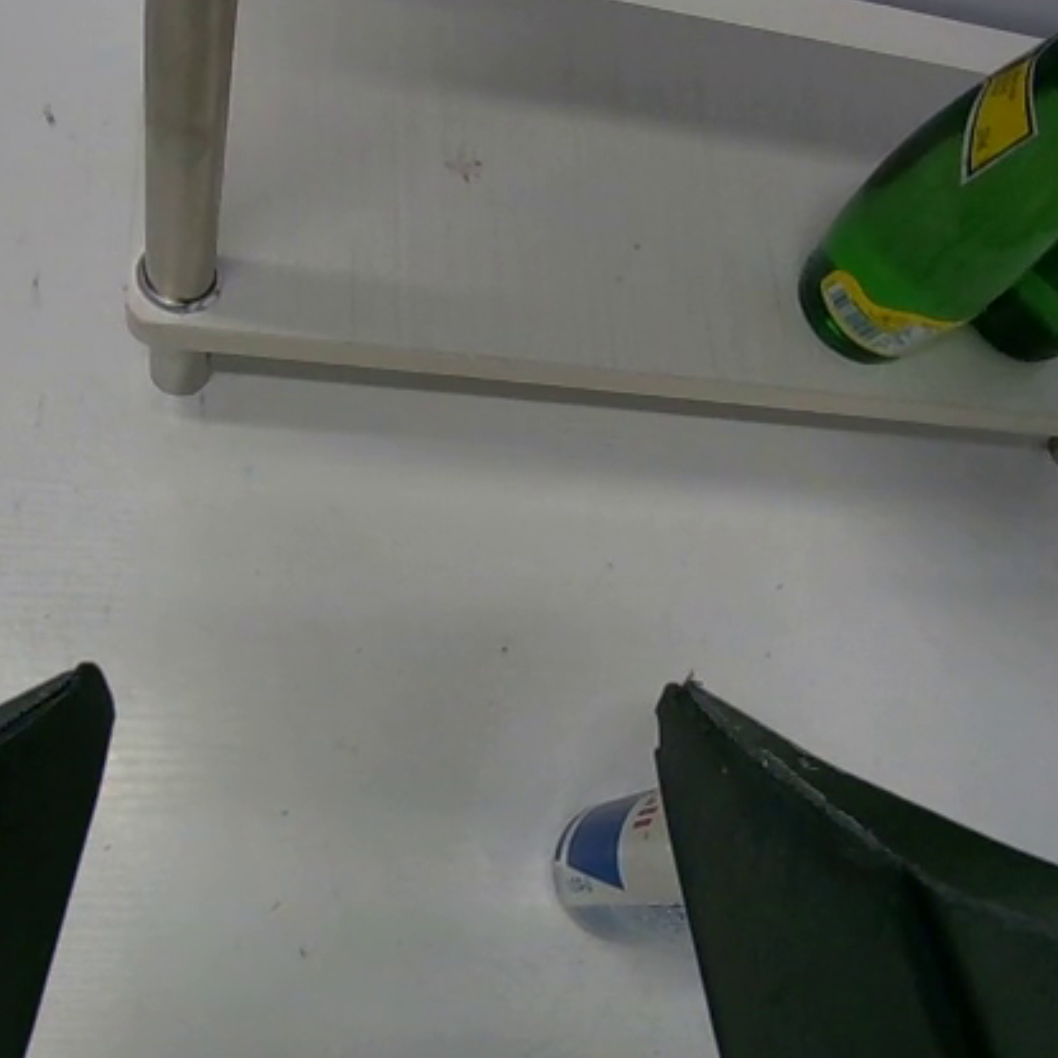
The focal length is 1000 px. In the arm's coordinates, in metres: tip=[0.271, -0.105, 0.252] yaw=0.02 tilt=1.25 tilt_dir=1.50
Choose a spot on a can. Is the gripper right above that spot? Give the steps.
Can: pixel (618, 893)
Where the gripper would land: (238, 850)
Offset right in the image ≈ 0.121 m
Offset up in the image ≈ -0.015 m
Image right, in the arm's axes = (cos(yaw), sin(yaw)) = (cos(0.02), sin(0.02)) = (1.000, 0.020)
Image up, in the arm's axes = (-sin(yaw), cos(yaw)) = (-0.020, 1.000)
Move = offset right * image right + offset up * image up = 0.121 * (1.000, 0.020) + (-0.015) * (-0.020, 1.000) = (0.121, -0.013) m
New position = tip + move = (0.271, -0.105) + (0.121, -0.013) = (0.392, -0.118) m
Distance to move = sqrt(0.121^2 + (-0.013)^2) = 0.122 m
Lined up (within 0.02 m)? 0.122 >= 0.02, so no
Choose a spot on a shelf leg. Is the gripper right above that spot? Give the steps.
Shelf leg: pixel (195, 128)
Where the gripper would land: (238, 850)
Offset right in the image ≈ -0.039 m
Offset up in the image ≈ 0.183 m
Image right, in the arm's axes = (cos(yaw), sin(yaw)) = (cos(0.02), sin(0.02)) = (1.000, 0.020)
Image up, in the arm's axes = (-sin(yaw), cos(yaw)) = (-0.020, 1.000)
Move = offset right * image right + offset up * image up = -0.039 * (1.000, 0.020) + 0.183 * (-0.020, 1.000) = (-0.043, 0.182) m
New position = tip + move = (0.271, -0.105) + (-0.043, 0.182) = (0.228, 0.077) m
Distance to move = sqrt((-0.043)^2 + 0.182^2) = 0.187 m
Lined up (within 0.02 m)? 0.187 >= 0.02, so no
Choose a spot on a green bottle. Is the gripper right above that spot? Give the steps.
Green bottle: pixel (980, 192)
Where the gripper would land: (238, 850)
Offset right in the image ≈ 0.234 m
Offset up in the image ≈ 0.223 m
Image right, in the arm's axes = (cos(yaw), sin(yaw)) = (cos(0.02), sin(0.02)) = (1.000, 0.020)
Image up, in the arm's axes = (-sin(yaw), cos(yaw)) = (-0.020, 1.000)
Move = offset right * image right + offset up * image up = 0.234 * (1.000, 0.020) + 0.223 * (-0.020, 1.000) = (0.230, 0.228) m
New position = tip + move = (0.271, -0.105) + (0.230, 0.228) = (0.501, 0.123) m
Distance to move = sqrt(0.230^2 + 0.228^2) = 0.324 m
Lined up (within 0.02 m)? 0.324 >= 0.02, so no
